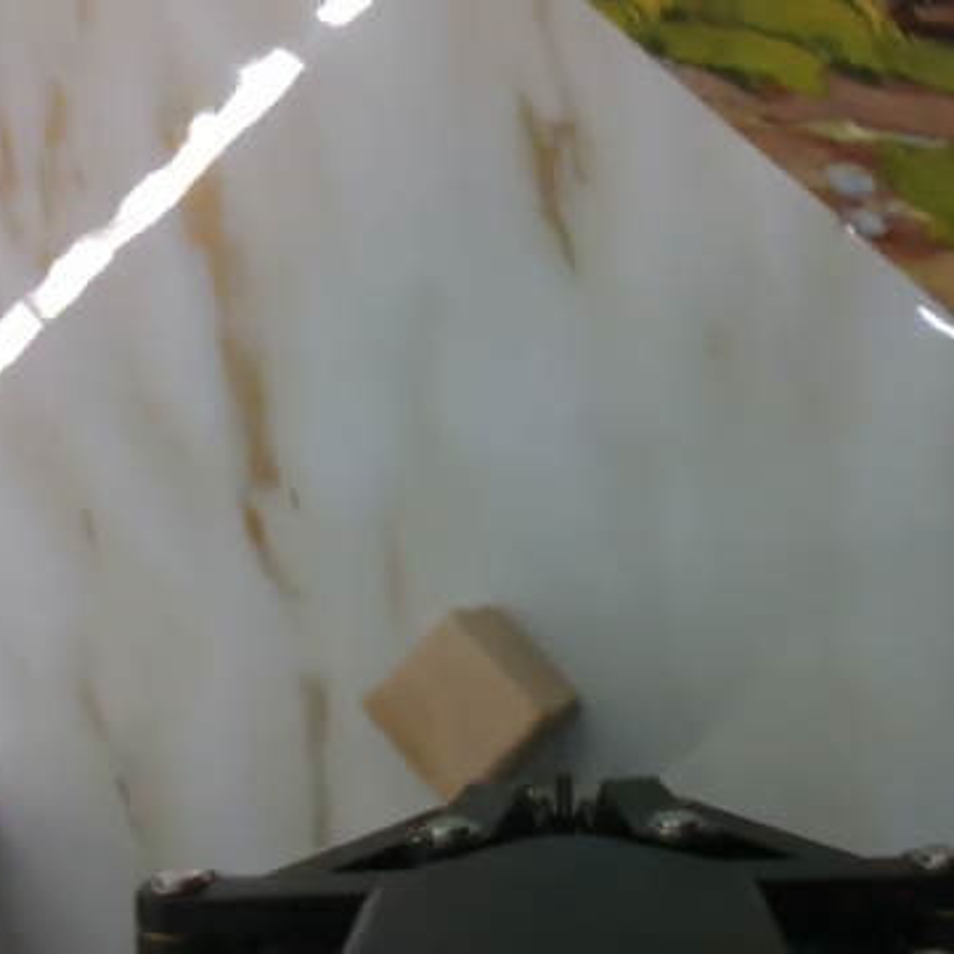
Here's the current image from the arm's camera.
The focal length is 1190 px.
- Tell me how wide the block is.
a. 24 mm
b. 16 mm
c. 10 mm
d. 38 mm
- d.
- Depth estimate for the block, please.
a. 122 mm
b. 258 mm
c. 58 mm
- b.
